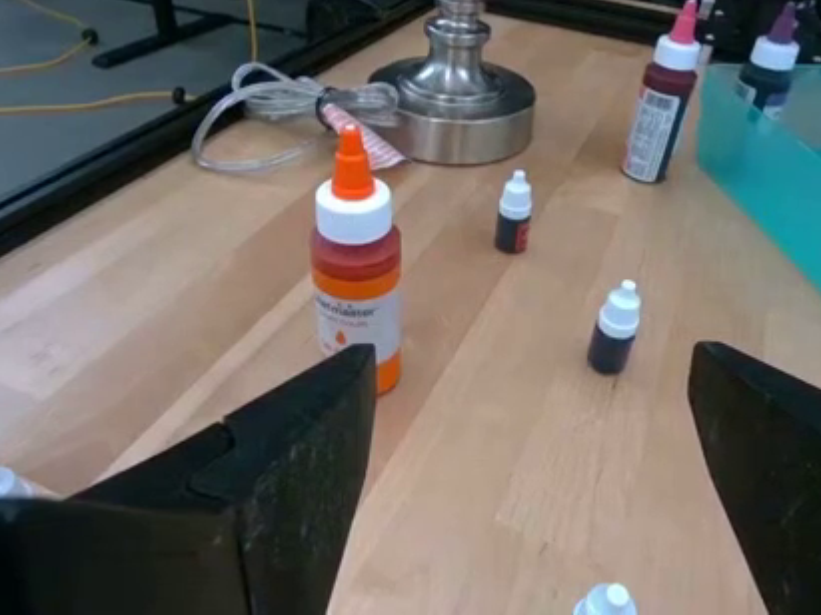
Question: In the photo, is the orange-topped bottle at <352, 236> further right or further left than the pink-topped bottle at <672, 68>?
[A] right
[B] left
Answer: [B] left

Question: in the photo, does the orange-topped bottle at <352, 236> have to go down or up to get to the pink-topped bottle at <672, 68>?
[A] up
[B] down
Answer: [A] up

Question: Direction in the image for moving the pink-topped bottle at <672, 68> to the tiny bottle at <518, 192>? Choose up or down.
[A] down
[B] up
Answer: [A] down

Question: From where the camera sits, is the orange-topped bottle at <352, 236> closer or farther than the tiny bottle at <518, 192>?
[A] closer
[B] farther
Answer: [A] closer

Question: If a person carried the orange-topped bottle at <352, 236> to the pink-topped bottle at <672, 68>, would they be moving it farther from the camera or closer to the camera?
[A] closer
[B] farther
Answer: [B] farther

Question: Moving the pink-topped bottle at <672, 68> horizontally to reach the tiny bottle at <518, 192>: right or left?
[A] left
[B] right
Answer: [A] left

